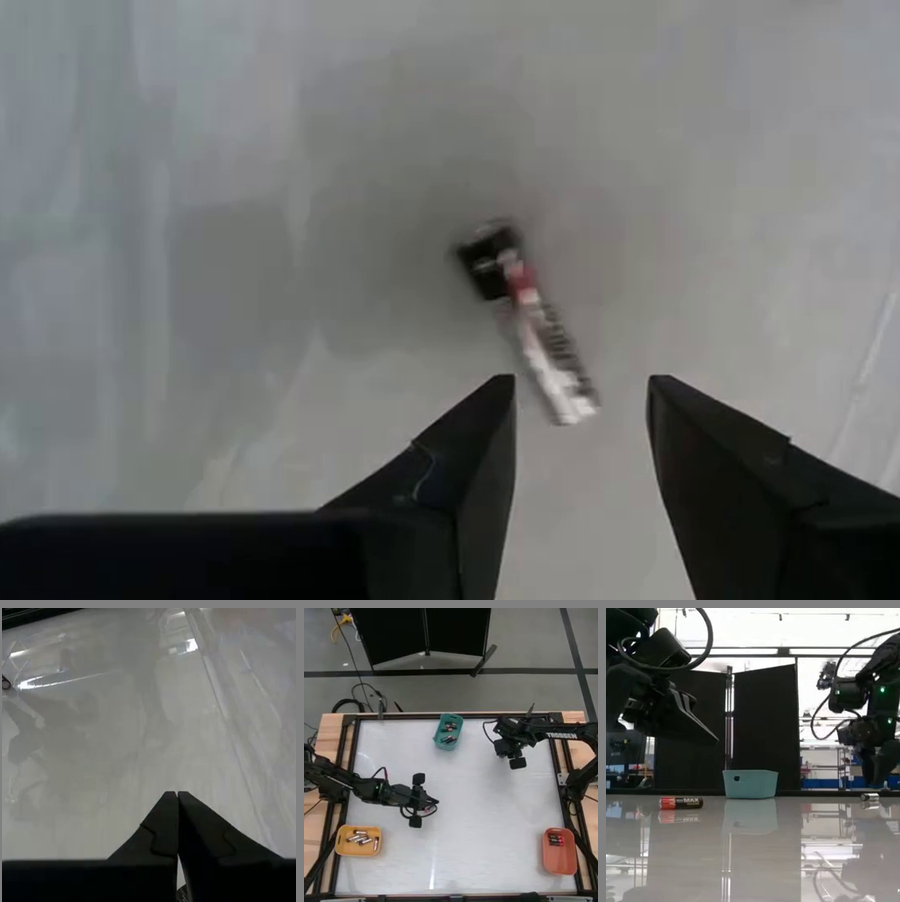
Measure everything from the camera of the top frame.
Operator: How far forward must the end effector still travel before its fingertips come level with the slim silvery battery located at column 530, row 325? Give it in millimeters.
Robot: 20mm
